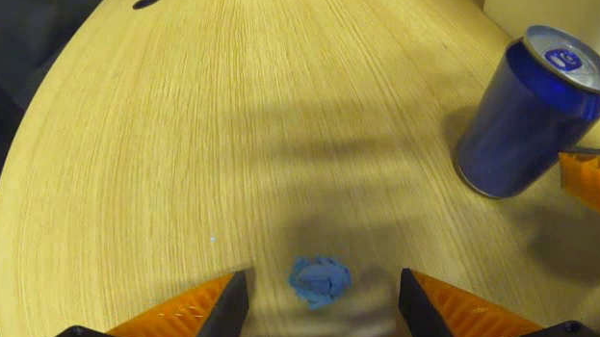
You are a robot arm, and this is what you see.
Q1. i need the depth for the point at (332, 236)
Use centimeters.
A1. 18 cm

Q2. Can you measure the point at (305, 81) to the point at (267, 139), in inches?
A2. 3 in

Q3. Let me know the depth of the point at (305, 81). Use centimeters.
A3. 24 cm

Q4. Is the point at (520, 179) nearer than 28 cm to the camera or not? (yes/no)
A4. Yes

